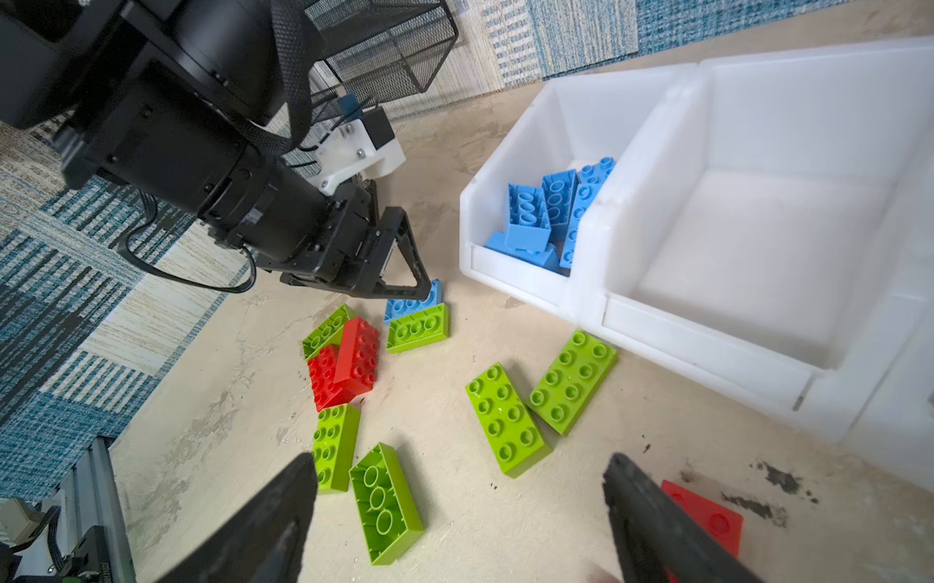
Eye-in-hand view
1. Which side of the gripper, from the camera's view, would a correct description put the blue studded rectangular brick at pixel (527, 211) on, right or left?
Right
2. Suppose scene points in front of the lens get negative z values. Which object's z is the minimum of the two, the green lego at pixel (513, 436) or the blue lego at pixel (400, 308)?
The blue lego
